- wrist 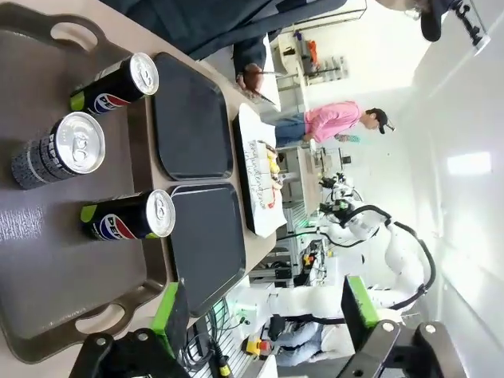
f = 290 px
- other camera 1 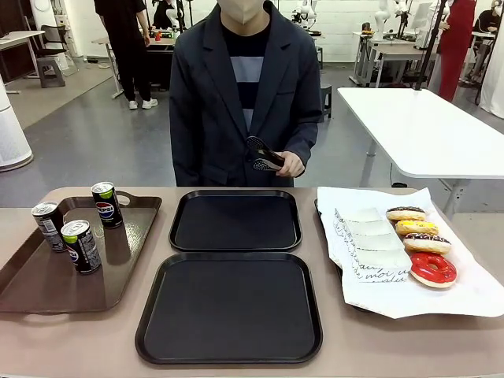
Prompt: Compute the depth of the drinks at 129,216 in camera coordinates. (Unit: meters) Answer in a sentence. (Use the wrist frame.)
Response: It's 0.28 m away.

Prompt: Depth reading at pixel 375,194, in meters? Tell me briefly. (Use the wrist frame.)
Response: Roughly 3.76 m from the viewpoint.

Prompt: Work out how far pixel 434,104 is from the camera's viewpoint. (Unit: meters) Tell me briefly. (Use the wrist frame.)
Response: Maybe 2.59 m.

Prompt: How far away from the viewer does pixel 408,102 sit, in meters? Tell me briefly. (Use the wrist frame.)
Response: Estimated at 3.23 m.

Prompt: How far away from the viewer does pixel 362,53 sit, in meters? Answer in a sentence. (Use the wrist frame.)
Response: I'd say 3.09 m.

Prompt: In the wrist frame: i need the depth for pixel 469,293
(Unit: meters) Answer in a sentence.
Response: That's 2.12 m.

